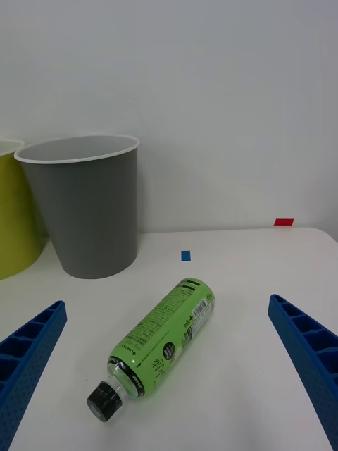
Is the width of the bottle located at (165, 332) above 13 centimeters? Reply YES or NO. NO
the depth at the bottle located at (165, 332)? Along the camera's viewing axis, the bottle located at (165, 332) is 13 inches out.
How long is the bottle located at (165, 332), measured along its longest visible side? The estimated length of the bottle located at (165, 332) is 8 inches.
